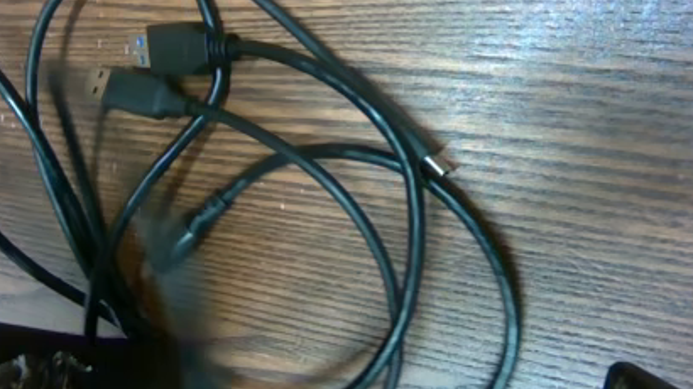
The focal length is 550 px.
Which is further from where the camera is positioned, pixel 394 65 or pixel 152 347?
pixel 152 347

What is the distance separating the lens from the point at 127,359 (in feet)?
0.600

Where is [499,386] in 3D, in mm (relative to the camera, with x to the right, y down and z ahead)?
(44, 55, 160)

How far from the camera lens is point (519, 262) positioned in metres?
0.153

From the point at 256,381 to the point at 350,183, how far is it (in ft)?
0.267

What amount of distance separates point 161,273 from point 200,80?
0.073 metres

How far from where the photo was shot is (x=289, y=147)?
0.170 m

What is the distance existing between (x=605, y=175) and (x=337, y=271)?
8.2cm

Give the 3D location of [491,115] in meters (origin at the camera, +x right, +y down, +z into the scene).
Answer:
(0.039, -0.021, 0.149)

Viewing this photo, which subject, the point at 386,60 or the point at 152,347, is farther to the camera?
the point at 152,347

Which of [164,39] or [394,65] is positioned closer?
[394,65]

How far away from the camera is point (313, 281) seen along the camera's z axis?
0.586ft

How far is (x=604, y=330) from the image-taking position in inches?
5.82

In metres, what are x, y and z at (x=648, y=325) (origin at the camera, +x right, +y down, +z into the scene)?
(0.078, 0.034, 0.144)

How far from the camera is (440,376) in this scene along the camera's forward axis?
16.8cm

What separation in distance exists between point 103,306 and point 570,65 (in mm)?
181

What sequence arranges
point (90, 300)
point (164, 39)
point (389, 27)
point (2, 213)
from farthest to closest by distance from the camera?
point (2, 213), point (90, 300), point (164, 39), point (389, 27)

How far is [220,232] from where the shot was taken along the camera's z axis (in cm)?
18.9

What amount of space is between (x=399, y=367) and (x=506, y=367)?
0.032m

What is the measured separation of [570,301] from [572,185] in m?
0.032

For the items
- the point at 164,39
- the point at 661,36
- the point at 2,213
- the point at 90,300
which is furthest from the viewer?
the point at 2,213

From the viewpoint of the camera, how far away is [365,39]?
15.8 cm

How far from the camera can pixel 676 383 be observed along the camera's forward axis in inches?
5.64
